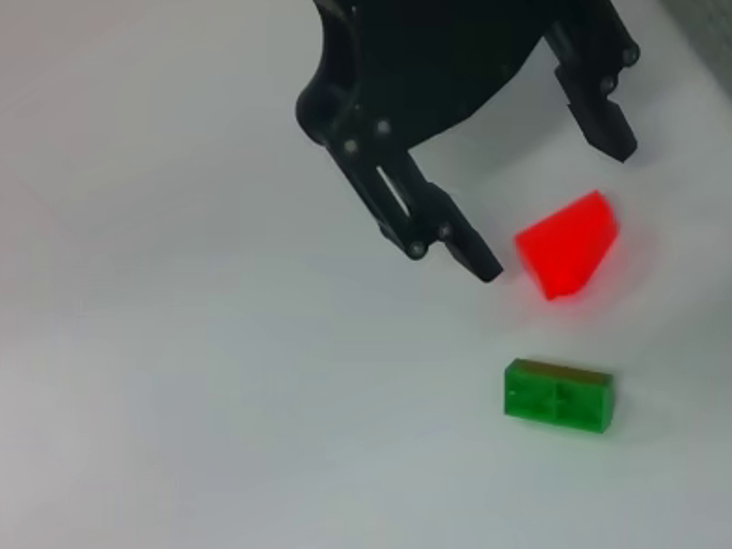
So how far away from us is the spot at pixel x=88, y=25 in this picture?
0.520 m

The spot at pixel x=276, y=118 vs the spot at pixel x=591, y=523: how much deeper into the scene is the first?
0.135 m

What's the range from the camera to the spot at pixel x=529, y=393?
0.334 m

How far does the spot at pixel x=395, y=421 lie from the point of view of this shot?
0.354 m

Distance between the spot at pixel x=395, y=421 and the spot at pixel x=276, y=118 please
0.150 m

